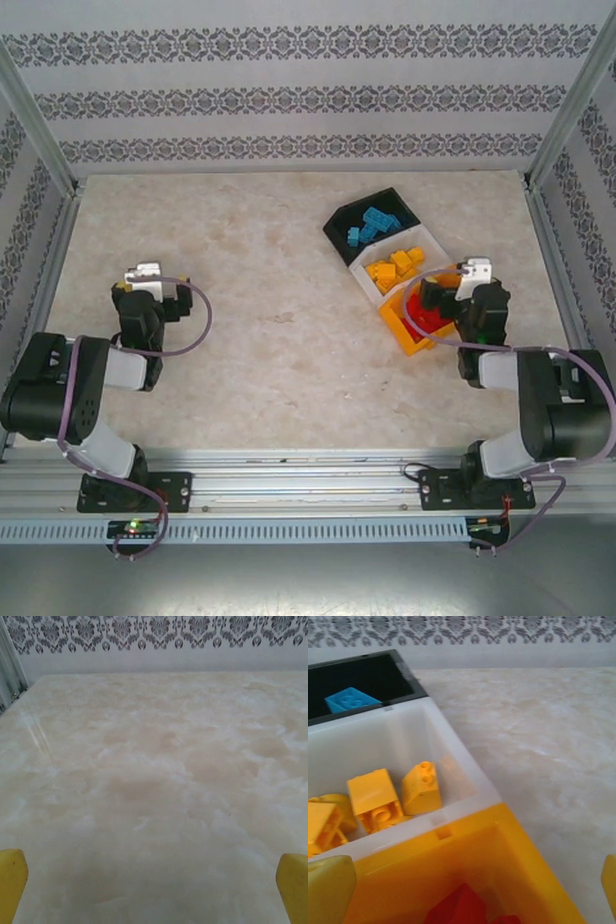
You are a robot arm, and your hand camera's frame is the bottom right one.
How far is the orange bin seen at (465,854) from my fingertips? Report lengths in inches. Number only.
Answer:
1.4
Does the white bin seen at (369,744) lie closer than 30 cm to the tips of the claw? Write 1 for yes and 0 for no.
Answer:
1
